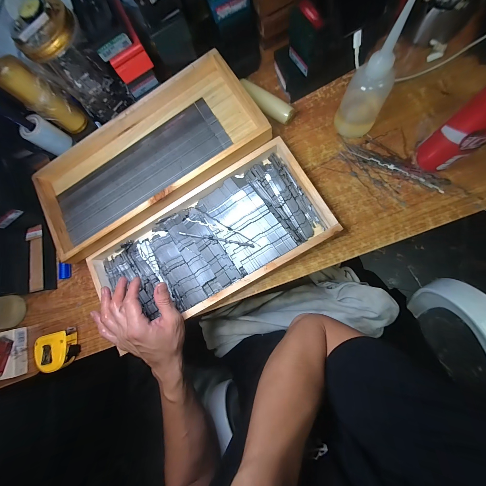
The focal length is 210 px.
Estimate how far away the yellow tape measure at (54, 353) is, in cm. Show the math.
Edges: (34, 359), (80, 346)
True size ≈ 9.1 cm
Size in pixels = √((80 − 34)² + (359 − 346)²) = 48 px
Depth = focal length × true size / size in pixels = 210 × 9.1 / 48 = 39.8 cm
